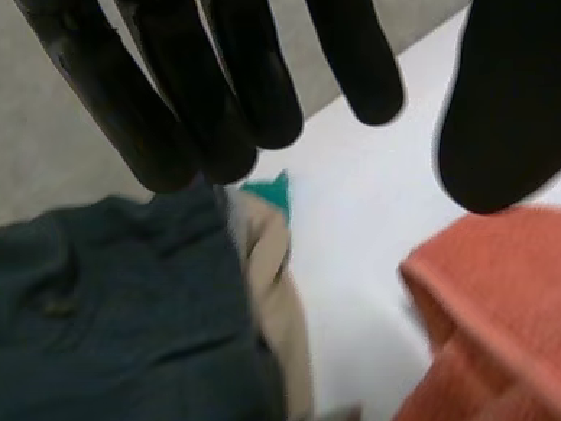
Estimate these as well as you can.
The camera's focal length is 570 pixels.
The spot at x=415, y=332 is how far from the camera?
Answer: 0.317 m from the camera.
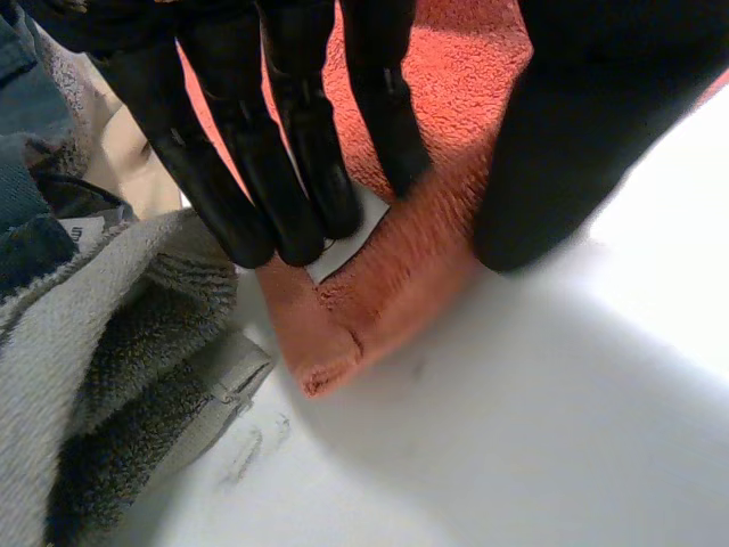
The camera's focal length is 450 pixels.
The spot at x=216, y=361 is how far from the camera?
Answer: 0.138 m from the camera.
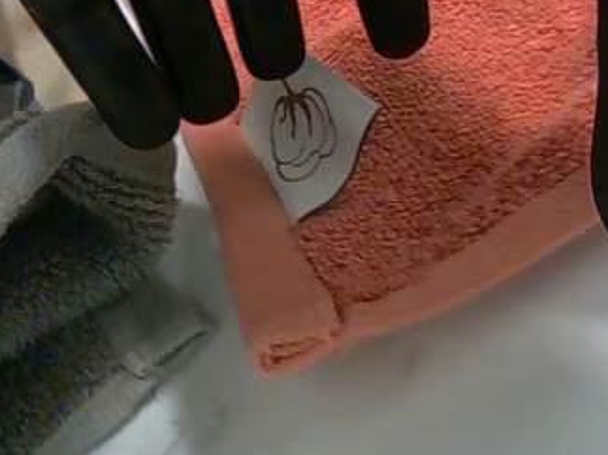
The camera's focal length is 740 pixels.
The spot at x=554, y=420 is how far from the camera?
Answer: 0.118 m from the camera.
